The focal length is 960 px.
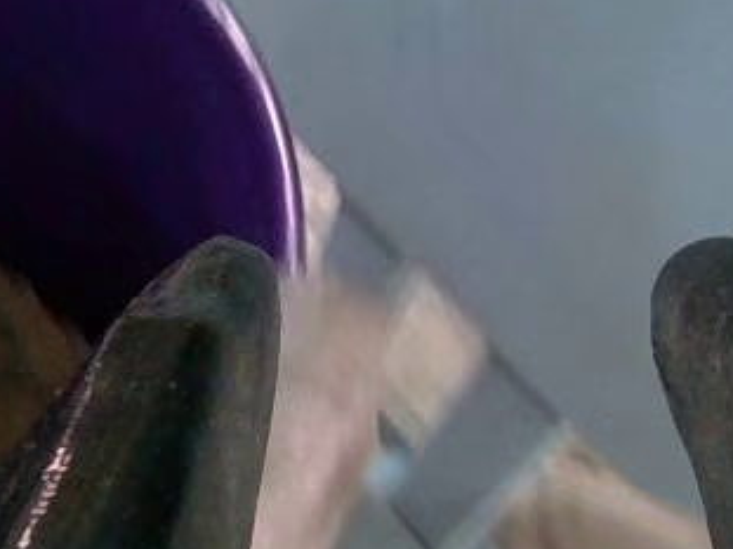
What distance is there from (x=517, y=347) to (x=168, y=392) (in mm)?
306

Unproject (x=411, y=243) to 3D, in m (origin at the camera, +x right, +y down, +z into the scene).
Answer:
(0.018, -0.012, 0.382)

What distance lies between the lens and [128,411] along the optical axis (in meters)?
0.067

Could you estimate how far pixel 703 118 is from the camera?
23.8 centimetres

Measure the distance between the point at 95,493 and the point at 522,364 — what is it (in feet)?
1.042

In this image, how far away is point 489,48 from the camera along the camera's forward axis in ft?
0.919

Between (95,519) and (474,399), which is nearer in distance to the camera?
(95,519)

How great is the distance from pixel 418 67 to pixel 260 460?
239 millimetres

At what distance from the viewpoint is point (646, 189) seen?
0.266 meters

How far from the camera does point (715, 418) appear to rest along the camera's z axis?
3.47 inches

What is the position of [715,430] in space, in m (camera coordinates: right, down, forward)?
(0.032, 0.014, 0.088)

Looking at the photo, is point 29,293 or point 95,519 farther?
point 29,293

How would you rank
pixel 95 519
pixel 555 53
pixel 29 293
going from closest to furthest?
pixel 95 519 → pixel 555 53 → pixel 29 293

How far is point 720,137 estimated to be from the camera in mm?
238

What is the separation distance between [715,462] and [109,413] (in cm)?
5.5

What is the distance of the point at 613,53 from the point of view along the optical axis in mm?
247

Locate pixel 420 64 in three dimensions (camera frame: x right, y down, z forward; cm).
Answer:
(1.7, -6.9, 31.0)

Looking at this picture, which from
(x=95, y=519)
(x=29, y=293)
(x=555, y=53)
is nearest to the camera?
(x=95, y=519)

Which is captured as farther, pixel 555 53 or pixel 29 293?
pixel 29 293

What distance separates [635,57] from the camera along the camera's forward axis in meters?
0.243

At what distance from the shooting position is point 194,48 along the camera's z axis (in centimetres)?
29.2

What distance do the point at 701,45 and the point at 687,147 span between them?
1.20 inches

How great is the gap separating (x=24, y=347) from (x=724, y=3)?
1.101 ft
